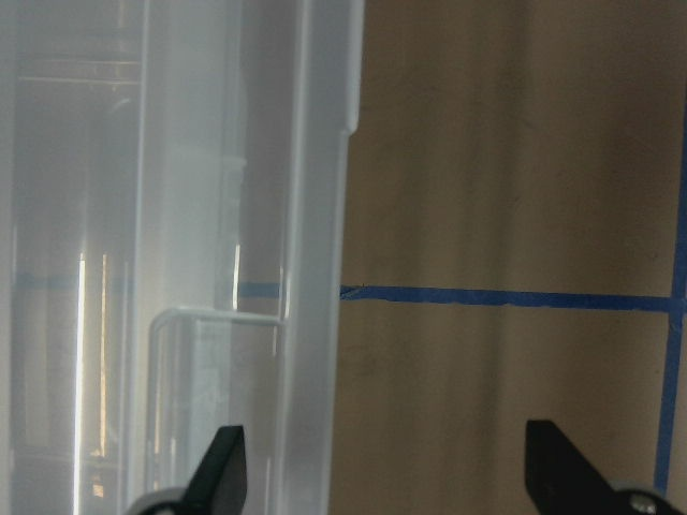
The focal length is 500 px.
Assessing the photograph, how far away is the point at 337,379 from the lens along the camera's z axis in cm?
33.8

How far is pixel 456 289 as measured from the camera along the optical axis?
0.335m

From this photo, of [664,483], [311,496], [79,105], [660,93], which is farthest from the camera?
[664,483]

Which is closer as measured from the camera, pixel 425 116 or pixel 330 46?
pixel 330 46

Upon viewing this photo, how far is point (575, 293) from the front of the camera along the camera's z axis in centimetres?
33.6

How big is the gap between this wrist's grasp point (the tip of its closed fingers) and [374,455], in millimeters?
199

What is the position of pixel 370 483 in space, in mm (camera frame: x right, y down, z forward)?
(17, 156, 344)

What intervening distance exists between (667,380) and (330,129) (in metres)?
0.298

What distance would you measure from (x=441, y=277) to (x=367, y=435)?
0.119 meters

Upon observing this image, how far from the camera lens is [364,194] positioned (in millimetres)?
328

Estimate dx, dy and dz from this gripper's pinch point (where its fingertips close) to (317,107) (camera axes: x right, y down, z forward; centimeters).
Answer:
(-2.3, -11.8, 4.1)

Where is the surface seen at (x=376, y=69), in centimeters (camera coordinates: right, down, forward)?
(2.0, -12.2, 32.2)

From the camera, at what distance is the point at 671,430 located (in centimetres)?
34.4

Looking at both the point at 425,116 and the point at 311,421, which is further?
the point at 425,116

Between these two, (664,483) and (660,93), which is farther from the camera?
(664,483)

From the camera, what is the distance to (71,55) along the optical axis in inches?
11.49

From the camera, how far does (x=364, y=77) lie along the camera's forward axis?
32.3 centimetres

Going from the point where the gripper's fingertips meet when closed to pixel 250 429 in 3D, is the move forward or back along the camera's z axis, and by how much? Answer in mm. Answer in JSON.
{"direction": "forward", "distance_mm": 105}

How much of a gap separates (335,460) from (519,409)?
131 mm

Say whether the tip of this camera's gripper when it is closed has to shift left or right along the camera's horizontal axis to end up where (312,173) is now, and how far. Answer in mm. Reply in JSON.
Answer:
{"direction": "left", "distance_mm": 25}

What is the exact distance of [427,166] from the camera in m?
0.328

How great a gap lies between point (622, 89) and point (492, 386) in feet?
0.704

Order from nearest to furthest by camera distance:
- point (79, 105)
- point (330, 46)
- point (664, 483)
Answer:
point (330, 46) → point (79, 105) → point (664, 483)

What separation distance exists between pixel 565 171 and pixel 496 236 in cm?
6.2

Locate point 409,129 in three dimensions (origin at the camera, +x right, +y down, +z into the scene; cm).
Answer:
(4.2, -8.4, 32.6)

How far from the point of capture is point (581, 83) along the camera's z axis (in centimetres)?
32.5

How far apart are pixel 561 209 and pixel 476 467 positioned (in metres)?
0.185
